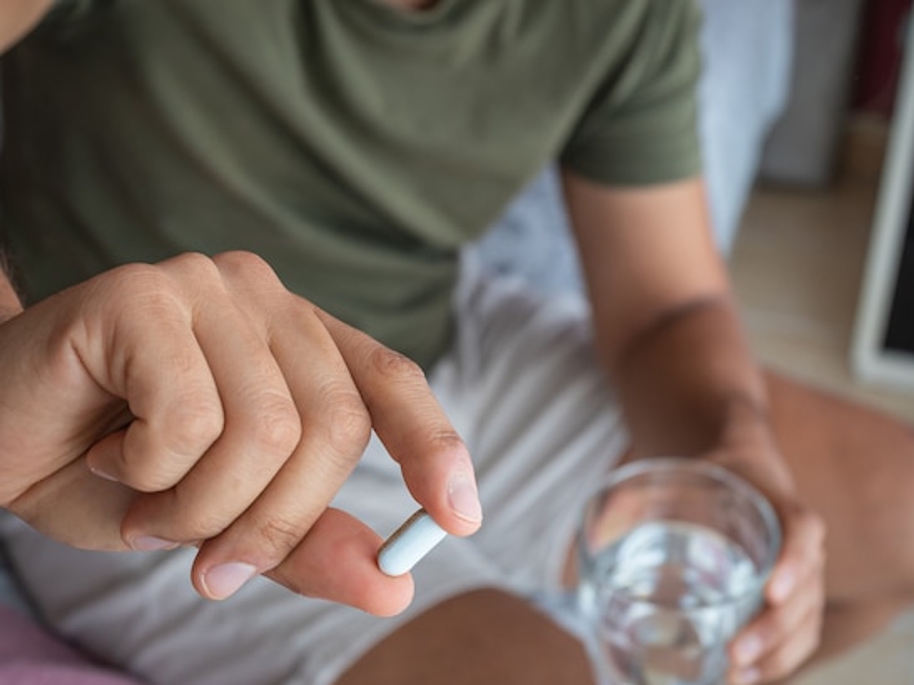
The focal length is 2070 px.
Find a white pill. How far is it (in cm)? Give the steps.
Location: (410, 543)
Edge pixels: (381, 570), (433, 520)
Size in pixels = √((433 − 381)² + (570 − 520)²) = 72 px
True size ≈ 1.6 cm
Distance = focal length × true size / size in pixels = 2070 × 1.6 / 72 = 46.0 cm
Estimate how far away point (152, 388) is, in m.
0.455
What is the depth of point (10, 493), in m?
0.473
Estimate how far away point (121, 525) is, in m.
0.477
